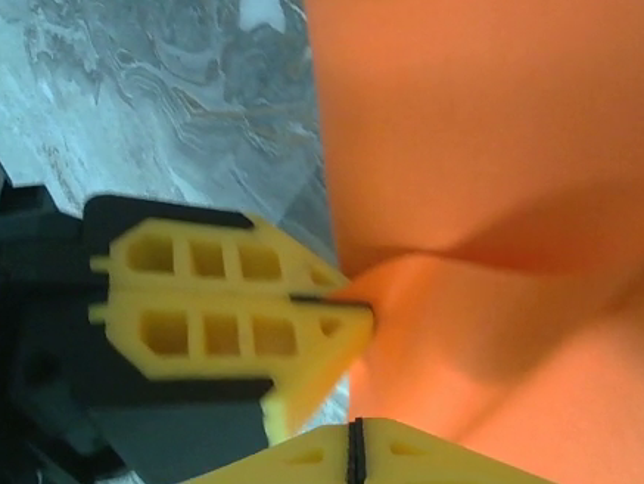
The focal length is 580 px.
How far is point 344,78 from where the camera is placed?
14.0 centimetres

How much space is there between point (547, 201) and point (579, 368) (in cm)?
3.3

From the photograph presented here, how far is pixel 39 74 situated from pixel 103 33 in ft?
0.326

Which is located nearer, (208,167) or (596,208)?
(596,208)

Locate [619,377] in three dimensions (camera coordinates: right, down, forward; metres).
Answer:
(0.055, 0.025, 0.103)

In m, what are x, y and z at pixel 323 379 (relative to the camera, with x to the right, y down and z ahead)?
(0.000, 0.031, 0.132)

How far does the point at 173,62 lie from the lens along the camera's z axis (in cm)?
20.3

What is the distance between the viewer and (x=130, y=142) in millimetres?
245

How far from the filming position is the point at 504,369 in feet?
0.396

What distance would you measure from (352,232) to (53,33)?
22.0cm

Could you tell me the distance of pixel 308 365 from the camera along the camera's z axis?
4.99 inches

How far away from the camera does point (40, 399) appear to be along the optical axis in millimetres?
108

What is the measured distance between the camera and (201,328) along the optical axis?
0.122m

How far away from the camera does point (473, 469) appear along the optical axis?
0.235 ft

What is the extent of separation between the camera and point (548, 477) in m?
0.120

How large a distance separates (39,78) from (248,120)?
0.665ft

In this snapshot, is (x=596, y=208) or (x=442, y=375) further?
(x=442, y=375)

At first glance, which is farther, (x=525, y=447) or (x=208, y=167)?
(x=208, y=167)

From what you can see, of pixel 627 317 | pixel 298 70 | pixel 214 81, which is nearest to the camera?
pixel 627 317

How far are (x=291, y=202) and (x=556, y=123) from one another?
8.5 cm

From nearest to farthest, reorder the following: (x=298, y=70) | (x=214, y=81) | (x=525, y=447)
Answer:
(x=525, y=447) → (x=298, y=70) → (x=214, y=81)

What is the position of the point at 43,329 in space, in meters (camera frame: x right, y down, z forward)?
(-0.053, 0.017, 0.113)

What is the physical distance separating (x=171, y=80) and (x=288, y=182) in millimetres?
72
